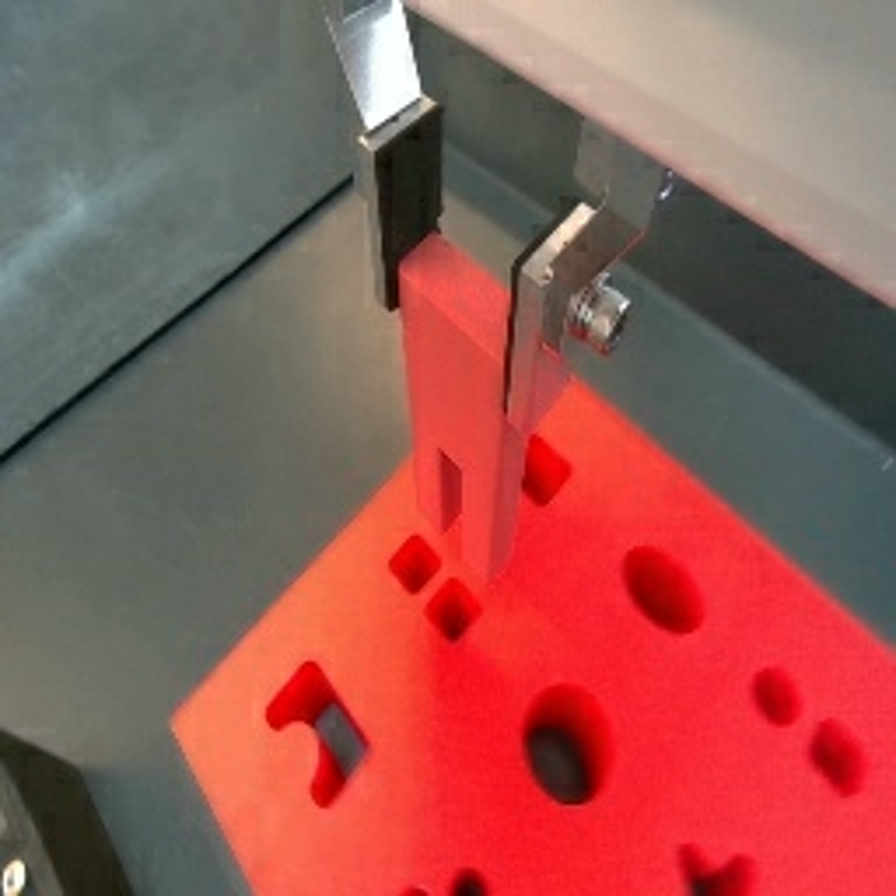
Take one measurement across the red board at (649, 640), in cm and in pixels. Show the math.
True size: about 26.9 cm
Endpoints: (246, 640), (873, 640)
Apparent size = 873 - 246 = 627 px
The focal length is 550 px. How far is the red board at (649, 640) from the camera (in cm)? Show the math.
Distance from the camera = focal length * true size / apparent size = 550 * 26.9 / 627 = 23.6 cm
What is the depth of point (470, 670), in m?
0.231
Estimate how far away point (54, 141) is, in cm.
35.6
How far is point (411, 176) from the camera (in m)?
0.137
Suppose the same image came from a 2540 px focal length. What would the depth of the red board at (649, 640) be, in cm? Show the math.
Distance from the camera = focal length * true size / apparent size = 2540 * 26.9 / 627 = 109.0 cm
